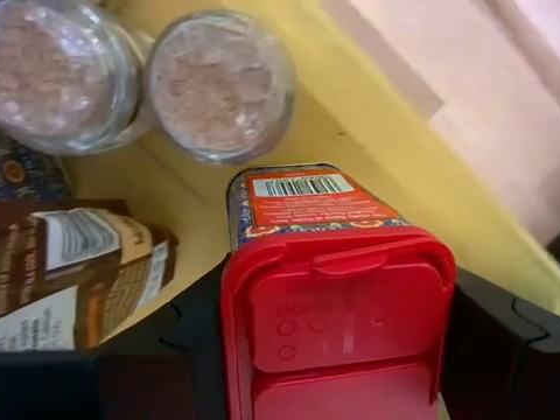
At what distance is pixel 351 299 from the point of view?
0.240 feet

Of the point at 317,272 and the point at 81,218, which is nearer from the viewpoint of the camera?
the point at 317,272

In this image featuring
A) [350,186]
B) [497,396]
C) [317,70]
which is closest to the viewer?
[497,396]

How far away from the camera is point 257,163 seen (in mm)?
155

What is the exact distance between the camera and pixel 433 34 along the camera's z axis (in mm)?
142

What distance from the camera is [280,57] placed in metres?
0.09

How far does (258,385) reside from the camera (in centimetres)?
7.7

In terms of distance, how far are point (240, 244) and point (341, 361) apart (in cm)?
3.2

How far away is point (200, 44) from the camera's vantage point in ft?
0.29

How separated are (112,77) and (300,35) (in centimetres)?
7.6

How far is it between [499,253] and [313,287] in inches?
5.24

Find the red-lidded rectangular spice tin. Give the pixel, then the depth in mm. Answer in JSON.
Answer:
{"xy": [334, 296], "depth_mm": 73}

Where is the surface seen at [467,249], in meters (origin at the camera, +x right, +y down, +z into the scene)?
(0.084, 0.017, 0.165)

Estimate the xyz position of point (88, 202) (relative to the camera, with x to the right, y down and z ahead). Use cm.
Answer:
(-6.8, -0.3, 14.0)

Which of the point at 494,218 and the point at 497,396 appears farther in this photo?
the point at 494,218

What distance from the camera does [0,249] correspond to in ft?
0.32

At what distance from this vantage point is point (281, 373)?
0.255 ft
